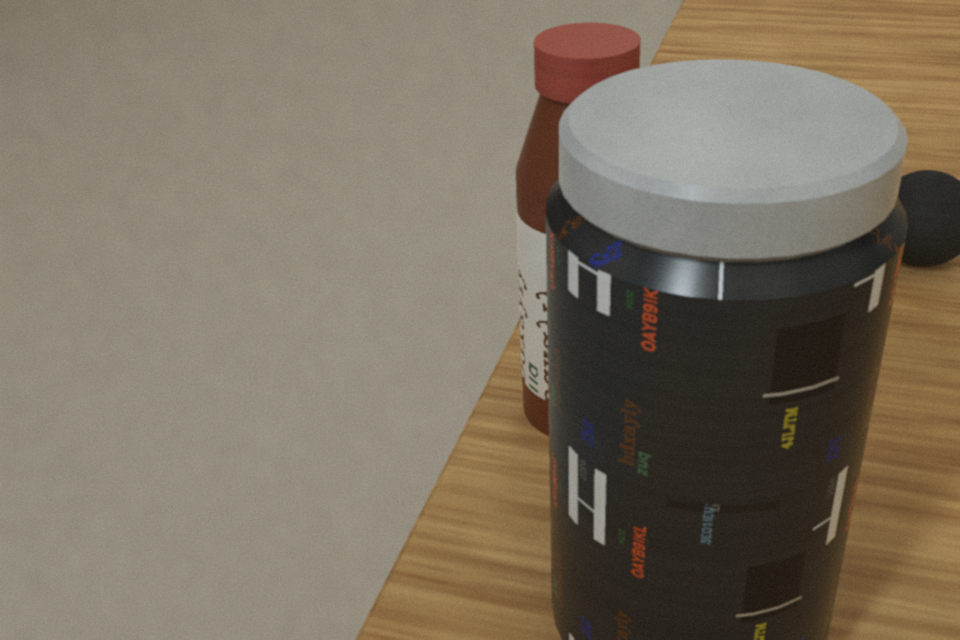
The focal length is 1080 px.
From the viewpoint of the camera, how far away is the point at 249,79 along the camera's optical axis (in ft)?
9.308

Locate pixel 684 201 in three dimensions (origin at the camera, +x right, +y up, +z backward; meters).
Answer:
(0.036, 0.021, -0.190)

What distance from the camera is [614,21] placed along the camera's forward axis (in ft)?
10.127

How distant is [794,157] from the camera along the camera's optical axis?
19.7cm

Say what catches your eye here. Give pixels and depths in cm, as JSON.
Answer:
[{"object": "jar", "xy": [714, 345], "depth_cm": 20.1}]

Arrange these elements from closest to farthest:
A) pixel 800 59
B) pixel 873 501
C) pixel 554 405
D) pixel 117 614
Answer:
pixel 554 405 < pixel 873 501 < pixel 800 59 < pixel 117 614

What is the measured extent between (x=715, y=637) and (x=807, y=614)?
0.94 inches

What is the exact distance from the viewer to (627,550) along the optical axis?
0.784 ft

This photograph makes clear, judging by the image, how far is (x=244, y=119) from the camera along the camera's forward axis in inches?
102.82

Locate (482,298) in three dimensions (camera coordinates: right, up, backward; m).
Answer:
(0.004, 0.038, -1.885)

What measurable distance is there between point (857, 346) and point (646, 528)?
5.9 cm

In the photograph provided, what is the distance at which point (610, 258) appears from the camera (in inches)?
8.08

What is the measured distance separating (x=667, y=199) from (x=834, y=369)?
5.0cm

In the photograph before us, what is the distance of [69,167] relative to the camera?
7.963 ft

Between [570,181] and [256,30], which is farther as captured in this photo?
[256,30]

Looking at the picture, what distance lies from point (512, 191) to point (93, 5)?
6.396ft

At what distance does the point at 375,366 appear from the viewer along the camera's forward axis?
1730mm

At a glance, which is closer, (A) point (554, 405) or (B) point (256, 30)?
(A) point (554, 405)
